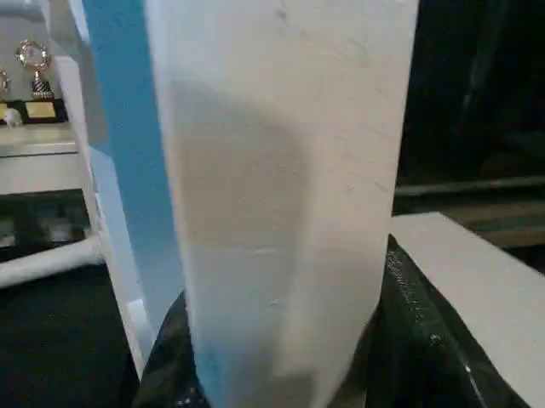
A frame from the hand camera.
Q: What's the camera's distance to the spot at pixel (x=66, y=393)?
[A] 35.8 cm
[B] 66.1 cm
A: [A]
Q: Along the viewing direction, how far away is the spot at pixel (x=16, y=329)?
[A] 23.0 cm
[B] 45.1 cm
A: [B]
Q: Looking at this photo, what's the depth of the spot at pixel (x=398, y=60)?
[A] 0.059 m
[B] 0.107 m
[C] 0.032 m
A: [A]
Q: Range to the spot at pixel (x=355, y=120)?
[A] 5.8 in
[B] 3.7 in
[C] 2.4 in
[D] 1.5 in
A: [C]
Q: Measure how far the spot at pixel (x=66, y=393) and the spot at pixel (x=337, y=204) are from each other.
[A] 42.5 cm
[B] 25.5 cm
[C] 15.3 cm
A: [A]
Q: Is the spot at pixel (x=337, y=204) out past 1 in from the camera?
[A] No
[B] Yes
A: [B]
